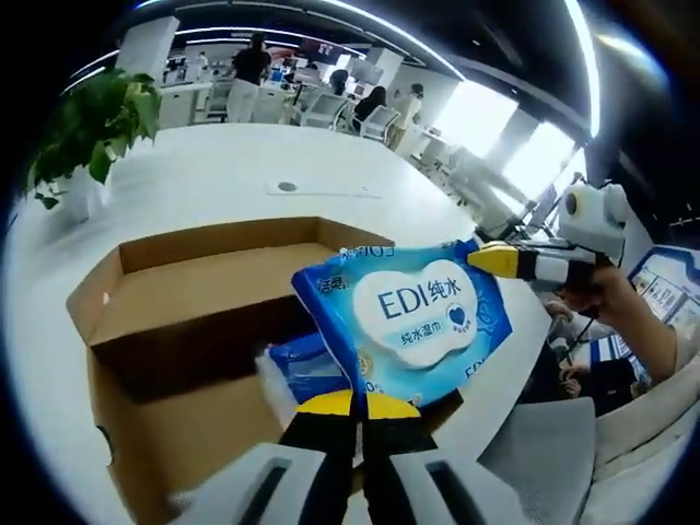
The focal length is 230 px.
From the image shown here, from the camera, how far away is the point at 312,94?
1.752 m

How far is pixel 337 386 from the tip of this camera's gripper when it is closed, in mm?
69

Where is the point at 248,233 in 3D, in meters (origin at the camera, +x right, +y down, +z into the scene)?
(-0.148, -0.069, 0.274)

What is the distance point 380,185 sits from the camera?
63.5cm

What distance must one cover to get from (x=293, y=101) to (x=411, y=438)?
3.246 m

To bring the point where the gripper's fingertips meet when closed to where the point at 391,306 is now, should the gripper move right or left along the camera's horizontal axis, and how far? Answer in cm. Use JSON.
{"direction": "right", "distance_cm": 2.1}

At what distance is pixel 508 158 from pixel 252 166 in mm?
4517

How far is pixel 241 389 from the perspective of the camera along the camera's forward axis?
192 mm

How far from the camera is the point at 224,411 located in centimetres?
17.1

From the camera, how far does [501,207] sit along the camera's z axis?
178.6cm

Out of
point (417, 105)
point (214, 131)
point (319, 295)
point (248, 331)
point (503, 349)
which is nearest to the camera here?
point (319, 295)

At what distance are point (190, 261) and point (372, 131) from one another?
10.100 feet

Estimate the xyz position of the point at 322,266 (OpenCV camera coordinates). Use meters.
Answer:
(-0.023, -0.011, 0.134)

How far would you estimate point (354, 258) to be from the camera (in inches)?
5.69

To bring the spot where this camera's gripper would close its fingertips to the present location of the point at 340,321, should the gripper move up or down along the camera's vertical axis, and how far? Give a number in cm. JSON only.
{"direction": "up", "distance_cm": 3.1}

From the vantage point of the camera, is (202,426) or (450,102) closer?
(202,426)

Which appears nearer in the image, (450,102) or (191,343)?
(191,343)

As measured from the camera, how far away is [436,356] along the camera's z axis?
0.470 ft

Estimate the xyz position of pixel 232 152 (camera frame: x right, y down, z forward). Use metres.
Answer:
(-0.350, -0.362, 0.478)

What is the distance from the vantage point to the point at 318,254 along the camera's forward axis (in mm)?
290

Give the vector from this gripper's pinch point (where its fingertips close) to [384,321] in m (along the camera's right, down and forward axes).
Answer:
(0.017, -0.029, 0.013)

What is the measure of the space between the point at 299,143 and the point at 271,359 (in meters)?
0.733

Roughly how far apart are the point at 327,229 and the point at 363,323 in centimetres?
21.7

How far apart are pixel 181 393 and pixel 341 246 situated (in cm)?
26.1

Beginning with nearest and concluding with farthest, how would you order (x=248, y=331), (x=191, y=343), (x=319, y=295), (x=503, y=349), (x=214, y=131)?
1. (x=319, y=295)
2. (x=191, y=343)
3. (x=248, y=331)
4. (x=503, y=349)
5. (x=214, y=131)

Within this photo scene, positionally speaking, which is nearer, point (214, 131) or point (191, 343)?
point (191, 343)

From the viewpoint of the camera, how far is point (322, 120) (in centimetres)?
204.8
